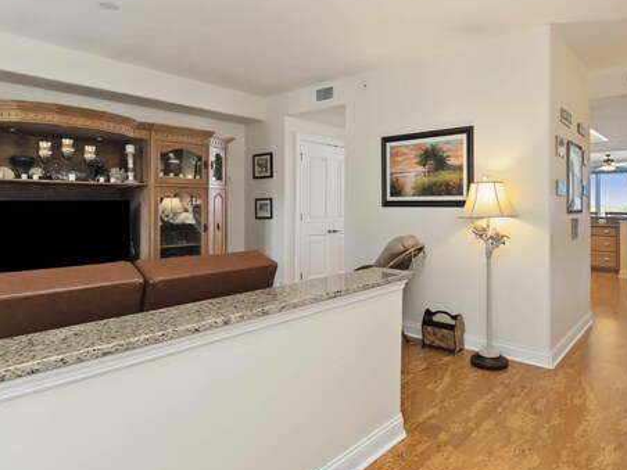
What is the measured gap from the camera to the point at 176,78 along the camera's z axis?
4770 millimetres

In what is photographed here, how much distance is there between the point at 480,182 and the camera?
10.7ft

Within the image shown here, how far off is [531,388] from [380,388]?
1333 mm

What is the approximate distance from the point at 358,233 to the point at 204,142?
2.01 m

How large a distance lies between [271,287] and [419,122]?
262cm

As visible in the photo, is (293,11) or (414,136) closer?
(293,11)

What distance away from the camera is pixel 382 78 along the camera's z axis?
4155mm

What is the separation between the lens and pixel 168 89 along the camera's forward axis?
472 centimetres

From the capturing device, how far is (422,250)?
3.64m

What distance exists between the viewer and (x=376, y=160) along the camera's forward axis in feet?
13.8

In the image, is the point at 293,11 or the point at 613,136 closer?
the point at 293,11

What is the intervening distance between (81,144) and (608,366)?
5.16 meters

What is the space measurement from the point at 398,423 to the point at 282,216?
11.6 feet

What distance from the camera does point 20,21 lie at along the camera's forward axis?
3.51m

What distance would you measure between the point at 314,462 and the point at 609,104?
16.6 feet

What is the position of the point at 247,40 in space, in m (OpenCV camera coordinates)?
(-0.54, -1.65, 3.68)

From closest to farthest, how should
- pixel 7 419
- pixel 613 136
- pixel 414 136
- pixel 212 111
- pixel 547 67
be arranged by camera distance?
pixel 7 419 → pixel 547 67 → pixel 414 136 → pixel 212 111 → pixel 613 136

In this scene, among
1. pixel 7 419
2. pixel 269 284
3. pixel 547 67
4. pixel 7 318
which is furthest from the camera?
pixel 547 67

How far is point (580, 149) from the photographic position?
3843 mm

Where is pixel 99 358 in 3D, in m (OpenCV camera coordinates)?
(-0.52, 0.31, 1.13)

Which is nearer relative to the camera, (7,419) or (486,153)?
(7,419)

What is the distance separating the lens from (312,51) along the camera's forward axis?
3859 mm

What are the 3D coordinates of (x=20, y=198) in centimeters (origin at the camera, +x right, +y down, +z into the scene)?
(-263, -33, 422)
